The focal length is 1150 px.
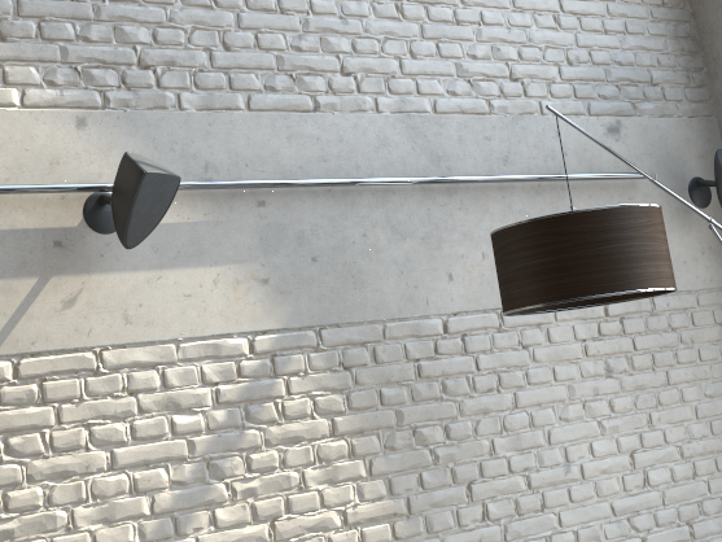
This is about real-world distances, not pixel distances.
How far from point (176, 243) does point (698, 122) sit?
267 centimetres

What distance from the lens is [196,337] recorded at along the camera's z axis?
3814mm

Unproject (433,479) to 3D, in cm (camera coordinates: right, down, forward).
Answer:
(26, 75, 421)

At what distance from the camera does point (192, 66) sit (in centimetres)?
397

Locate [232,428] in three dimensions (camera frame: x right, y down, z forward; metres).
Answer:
(-0.43, 0.52, 3.84)

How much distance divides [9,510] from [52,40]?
1496mm

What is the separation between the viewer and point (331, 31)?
14.1 feet

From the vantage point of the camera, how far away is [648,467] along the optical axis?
4.77m

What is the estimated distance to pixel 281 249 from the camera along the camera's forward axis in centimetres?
403

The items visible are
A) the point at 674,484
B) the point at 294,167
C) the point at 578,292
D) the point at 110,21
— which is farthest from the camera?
the point at 674,484

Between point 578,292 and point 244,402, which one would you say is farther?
point 244,402

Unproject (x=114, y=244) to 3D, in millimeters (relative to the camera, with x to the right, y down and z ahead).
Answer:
(-802, -87, 3710)

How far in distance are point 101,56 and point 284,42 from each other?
0.72 metres

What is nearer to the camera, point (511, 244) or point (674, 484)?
point (511, 244)

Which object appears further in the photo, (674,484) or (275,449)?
(674,484)

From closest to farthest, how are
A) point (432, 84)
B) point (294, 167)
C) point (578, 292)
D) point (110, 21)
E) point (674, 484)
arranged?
1. point (578, 292)
2. point (110, 21)
3. point (294, 167)
4. point (432, 84)
5. point (674, 484)

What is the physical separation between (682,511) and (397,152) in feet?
6.23

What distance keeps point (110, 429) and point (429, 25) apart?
80.8 inches

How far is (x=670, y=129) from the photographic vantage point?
5.18 m

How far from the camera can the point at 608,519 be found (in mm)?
4615

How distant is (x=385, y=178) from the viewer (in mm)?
4255

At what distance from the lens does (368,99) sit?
4342 mm

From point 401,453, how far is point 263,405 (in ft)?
1.88
